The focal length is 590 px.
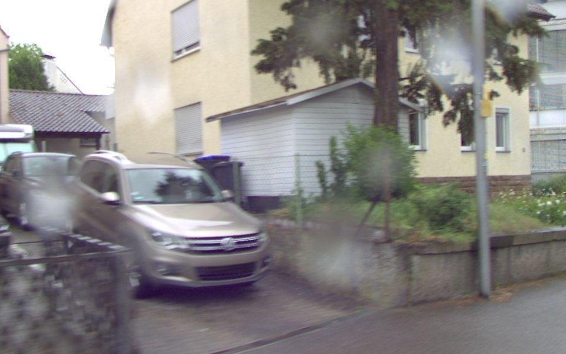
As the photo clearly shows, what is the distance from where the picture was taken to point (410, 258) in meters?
7.25

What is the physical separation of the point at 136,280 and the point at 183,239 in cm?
88

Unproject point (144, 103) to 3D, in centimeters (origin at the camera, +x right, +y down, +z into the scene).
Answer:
(-465, -238, 1952)

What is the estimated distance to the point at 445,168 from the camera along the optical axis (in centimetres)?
1947

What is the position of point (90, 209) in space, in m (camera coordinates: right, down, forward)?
(-2.80, 0.46, 8.34)

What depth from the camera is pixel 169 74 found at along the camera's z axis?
18069mm

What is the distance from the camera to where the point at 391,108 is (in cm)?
1064

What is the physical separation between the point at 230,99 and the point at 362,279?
8.81 meters

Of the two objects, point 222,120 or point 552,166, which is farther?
point 552,166

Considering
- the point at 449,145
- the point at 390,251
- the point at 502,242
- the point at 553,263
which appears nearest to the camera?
the point at 390,251

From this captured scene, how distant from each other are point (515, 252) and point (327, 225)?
304 centimetres

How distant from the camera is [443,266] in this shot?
7707 millimetres

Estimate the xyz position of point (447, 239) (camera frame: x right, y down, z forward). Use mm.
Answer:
(2020, 758, 7629)

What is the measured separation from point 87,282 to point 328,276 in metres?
3.20

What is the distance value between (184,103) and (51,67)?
3767cm

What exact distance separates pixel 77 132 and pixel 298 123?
48.4 feet

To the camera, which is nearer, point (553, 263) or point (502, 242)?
point (502, 242)

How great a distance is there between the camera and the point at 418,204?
27.0 feet

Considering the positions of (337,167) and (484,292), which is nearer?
(484,292)

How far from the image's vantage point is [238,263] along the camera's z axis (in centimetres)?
690

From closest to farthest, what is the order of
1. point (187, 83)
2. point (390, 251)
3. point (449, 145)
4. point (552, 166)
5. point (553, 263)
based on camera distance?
point (390, 251), point (553, 263), point (187, 83), point (449, 145), point (552, 166)

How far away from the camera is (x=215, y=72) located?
1591 centimetres

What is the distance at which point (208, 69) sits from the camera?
16286 mm
